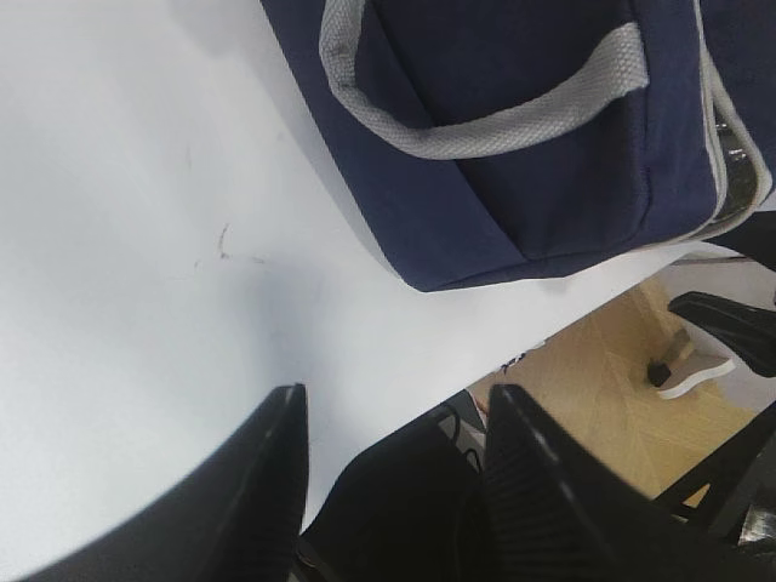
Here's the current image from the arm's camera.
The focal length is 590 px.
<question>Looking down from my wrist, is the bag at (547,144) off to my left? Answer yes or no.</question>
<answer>no</answer>
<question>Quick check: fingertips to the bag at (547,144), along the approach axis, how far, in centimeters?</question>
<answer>14</answer>
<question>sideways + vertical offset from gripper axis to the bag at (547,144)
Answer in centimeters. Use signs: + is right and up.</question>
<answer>[6, 3]</answer>
